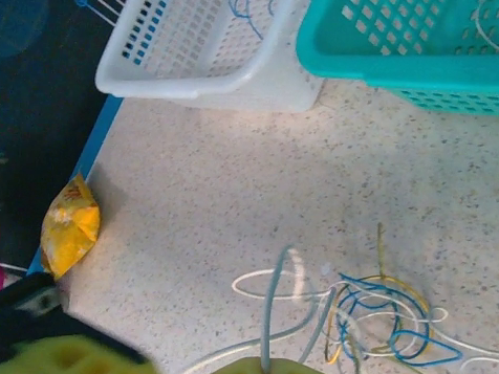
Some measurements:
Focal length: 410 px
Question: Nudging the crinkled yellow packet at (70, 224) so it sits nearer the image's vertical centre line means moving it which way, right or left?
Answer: right

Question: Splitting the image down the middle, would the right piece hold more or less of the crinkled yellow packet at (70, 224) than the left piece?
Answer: less

